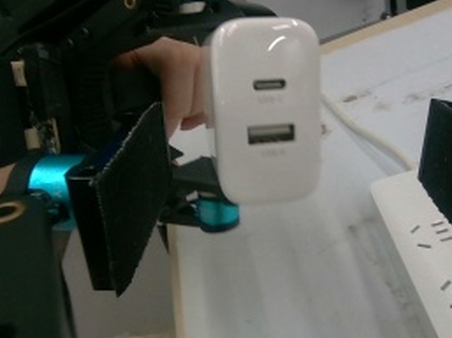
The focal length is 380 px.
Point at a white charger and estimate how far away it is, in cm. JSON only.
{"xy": [261, 51], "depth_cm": 9.4}
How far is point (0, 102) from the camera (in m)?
0.141
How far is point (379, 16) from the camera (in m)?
1.934
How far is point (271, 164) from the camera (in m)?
0.102
